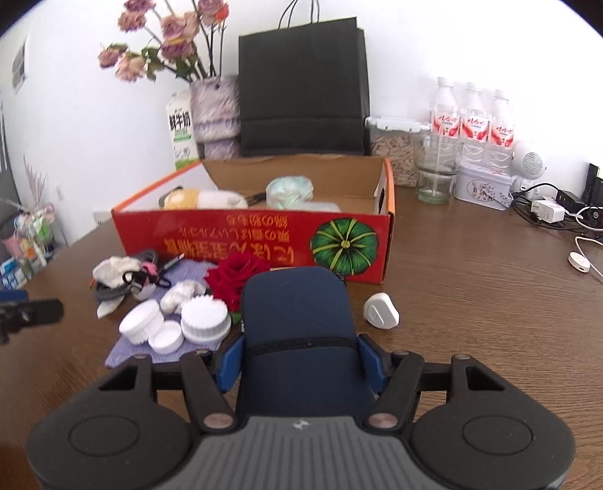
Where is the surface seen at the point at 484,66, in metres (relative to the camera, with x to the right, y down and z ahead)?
(0.375, -0.423, 0.364)

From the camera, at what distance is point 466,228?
347mm

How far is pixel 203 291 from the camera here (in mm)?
234

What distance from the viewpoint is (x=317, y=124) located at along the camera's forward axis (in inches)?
18.65

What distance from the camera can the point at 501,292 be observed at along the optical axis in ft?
0.763

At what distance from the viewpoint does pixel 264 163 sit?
443 millimetres

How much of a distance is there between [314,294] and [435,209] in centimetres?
34.1

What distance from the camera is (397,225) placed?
0.354 meters

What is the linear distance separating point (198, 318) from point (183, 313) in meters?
0.014

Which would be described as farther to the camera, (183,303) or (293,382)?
(183,303)

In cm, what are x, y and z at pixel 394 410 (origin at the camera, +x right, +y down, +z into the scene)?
(2.3, 3.4, 6.0)

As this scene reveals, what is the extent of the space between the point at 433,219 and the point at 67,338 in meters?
0.484

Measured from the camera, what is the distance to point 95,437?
4.0cm

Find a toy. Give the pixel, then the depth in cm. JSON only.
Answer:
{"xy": [204, 199], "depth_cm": 34.0}

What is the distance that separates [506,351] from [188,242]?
1.052 ft

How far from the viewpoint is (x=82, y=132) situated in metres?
0.809

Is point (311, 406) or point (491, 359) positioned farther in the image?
point (491, 359)

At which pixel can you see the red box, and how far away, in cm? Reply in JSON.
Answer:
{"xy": [241, 241], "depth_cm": 26.4}

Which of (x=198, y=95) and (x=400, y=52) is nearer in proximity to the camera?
(x=400, y=52)
